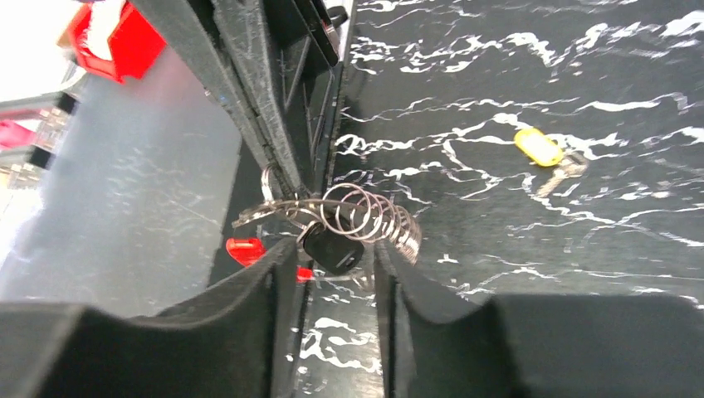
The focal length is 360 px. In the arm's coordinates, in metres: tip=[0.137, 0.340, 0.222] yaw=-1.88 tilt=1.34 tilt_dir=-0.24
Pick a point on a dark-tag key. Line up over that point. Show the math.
Dark-tag key: pixel (335, 252)
Where the gripper would land: (348, 259)
Offset right in the picture ~ -0.005 m
Offset up in the picture ~ 0.004 m
Picture right, in the arm's axes = (cos(yaw), sin(yaw)) = (cos(-1.88), sin(-1.88)) = (-0.304, -0.953)
Picture up, in the arm's axes = (-sin(yaw), cos(yaw)) = (0.953, -0.304)
Move = offset right * picture right + offset up * picture up = -0.005 * (-0.304, -0.953) + 0.004 * (0.953, -0.304) = (0.005, 0.004) m
New position = tip + move = (0.137, 0.340) + (0.005, 0.004) = (0.142, 0.344) m
Length of the move = sqrt(0.005**2 + 0.004**2) = 0.006 m
Lined up to begin with (within 0.02 m)? 0.006 < 0.02, so yes
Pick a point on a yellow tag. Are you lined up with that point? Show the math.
Yellow tag: pixel (534, 143)
Where the gripper would land: (348, 259)
Offset right in the picture ~ 0.137 m
Offset up in the picture ~ 0.151 m
Picture right, in the arm's axes = (cos(yaw), sin(yaw)) = (cos(-1.88), sin(-1.88)) = (-0.304, -0.953)
Picture up, in the arm's axes = (-sin(yaw), cos(yaw)) = (0.953, -0.304)
Move = offset right * picture right + offset up * picture up = 0.137 * (-0.304, -0.953) + 0.151 * (0.953, -0.304) = (0.102, -0.176) m
New position = tip + move = (0.137, 0.340) + (0.102, -0.176) = (0.239, 0.164) m
Length of the move = sqrt(0.102**2 + (-0.176)**2) = 0.203 m
Lined up (within 0.02 m)? 0.203 >= 0.02, so no
